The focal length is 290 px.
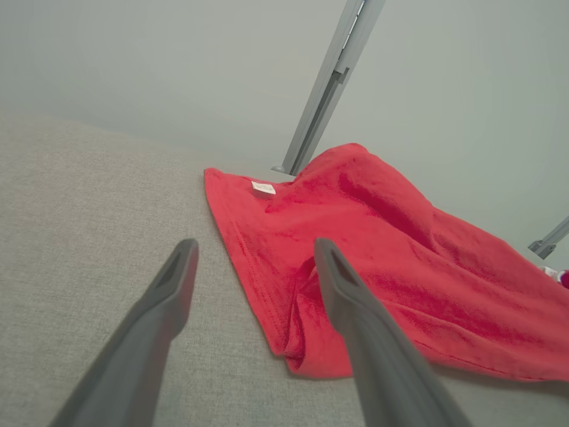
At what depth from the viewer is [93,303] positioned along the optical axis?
0.553 ft

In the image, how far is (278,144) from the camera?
2.401 feet

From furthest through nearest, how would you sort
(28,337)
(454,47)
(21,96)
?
(454,47)
(21,96)
(28,337)

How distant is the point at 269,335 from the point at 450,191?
872mm

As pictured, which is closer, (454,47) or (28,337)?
(28,337)

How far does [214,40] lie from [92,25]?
0.230 m

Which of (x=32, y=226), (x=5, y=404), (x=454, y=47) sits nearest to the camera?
(x=5, y=404)

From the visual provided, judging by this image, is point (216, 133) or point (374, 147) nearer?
point (216, 133)

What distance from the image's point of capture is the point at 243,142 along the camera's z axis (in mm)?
712

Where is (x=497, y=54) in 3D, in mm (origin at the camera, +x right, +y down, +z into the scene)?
(474, -355, 680)

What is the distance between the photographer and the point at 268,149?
0.735 m

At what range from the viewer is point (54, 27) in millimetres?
512

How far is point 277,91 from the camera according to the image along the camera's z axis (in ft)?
2.156

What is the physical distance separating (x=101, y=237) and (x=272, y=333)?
0.482 feet

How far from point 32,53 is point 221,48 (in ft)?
1.216

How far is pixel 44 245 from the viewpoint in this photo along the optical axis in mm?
187

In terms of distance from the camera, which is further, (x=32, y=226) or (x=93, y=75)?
(x=93, y=75)

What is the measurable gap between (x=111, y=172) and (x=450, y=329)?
0.335 meters

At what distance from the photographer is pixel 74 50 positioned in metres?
0.539

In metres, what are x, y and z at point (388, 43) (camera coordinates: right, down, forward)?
(0.219, -0.359, 0.642)

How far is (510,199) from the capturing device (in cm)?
94.1

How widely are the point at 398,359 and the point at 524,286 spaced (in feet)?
1.072

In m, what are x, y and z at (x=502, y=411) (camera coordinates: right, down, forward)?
(0.168, 0.153, 0.221)
